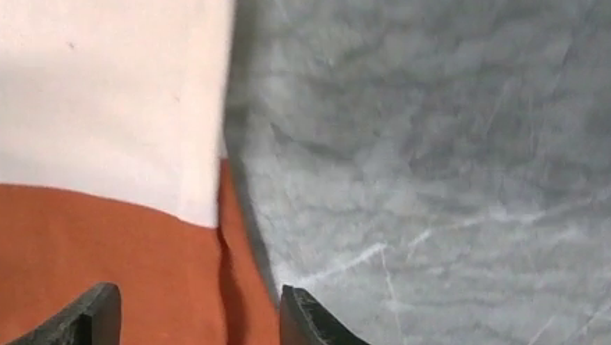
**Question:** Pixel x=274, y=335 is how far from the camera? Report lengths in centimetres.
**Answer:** 21 cm.

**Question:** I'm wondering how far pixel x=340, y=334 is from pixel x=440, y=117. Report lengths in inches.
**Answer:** 4 in.

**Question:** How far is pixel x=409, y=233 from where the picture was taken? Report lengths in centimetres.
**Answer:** 20 cm.

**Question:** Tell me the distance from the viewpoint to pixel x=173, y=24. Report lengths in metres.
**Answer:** 0.19 m.

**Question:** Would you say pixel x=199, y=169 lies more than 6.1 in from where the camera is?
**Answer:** Yes.

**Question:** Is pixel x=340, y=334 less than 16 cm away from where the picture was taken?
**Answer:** Yes.

